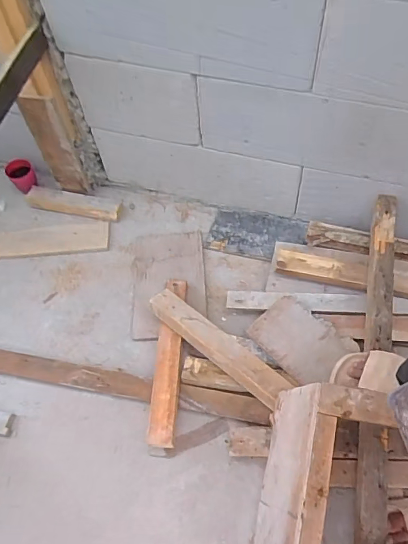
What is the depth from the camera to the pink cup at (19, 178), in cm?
134.8
